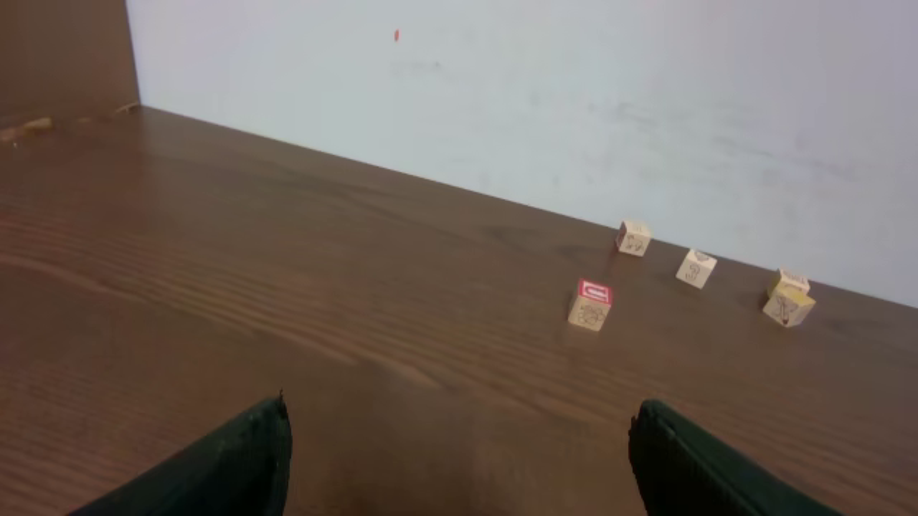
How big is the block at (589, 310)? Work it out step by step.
Actual size: about 4.1 cm
Endpoints: (584, 327), (598, 283)
Apparent size = sqrt((598 - 584)^2 + (327 - 283)^2) = 46 px
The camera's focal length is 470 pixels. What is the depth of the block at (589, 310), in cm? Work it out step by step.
Depth = focal length * actual size / apparent size = 470 * 4.1 / 46 = 41.9 cm
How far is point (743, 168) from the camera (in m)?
0.546
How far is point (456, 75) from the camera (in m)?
0.556
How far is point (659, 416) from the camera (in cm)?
8.6
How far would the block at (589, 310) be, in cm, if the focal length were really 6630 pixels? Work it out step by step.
Depth = focal length * actual size / apparent size = 6630 * 4.1 / 46 = 590.9 cm
